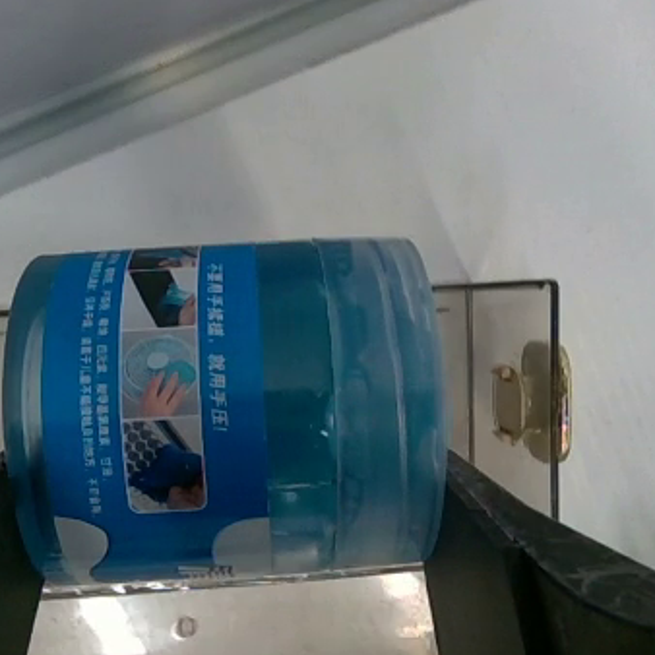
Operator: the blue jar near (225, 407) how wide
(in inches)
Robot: About 2.6 inches, judging by the image.
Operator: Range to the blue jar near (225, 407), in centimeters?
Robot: The blue jar near (225, 407) sits about 11.1 centimeters away.
